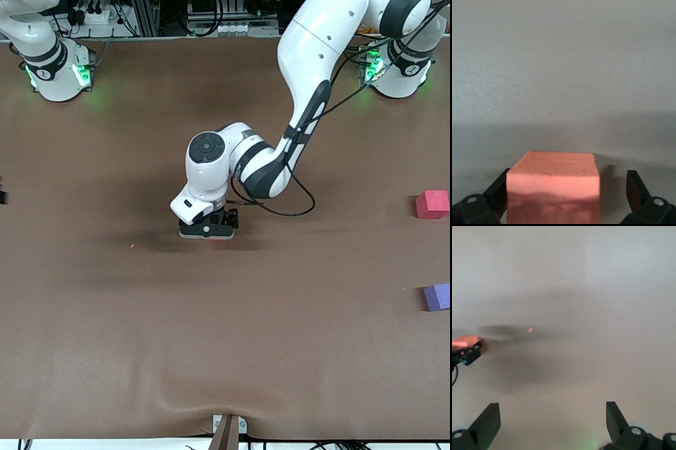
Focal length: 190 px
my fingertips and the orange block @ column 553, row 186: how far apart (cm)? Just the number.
5.4
